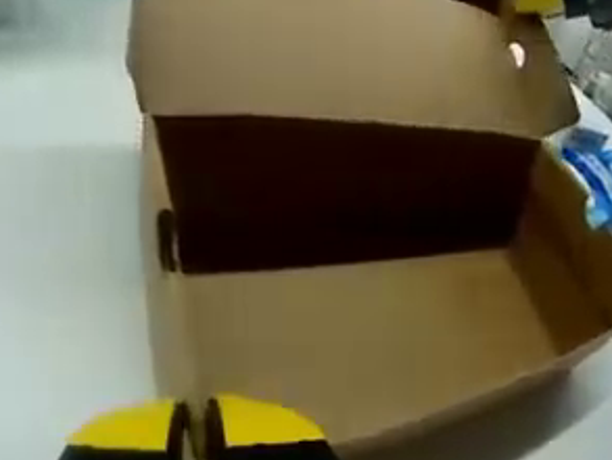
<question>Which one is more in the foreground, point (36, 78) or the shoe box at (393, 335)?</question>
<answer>the shoe box at (393, 335)</answer>
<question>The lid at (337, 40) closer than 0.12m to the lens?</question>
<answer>nope</answer>
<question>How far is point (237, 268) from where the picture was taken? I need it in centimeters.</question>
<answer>23.5cm</answer>
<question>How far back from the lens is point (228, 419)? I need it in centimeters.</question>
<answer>9.8cm</answer>
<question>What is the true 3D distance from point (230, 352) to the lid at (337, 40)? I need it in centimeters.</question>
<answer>18.7cm</answer>
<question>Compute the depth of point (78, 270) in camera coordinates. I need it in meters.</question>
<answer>0.221m</answer>
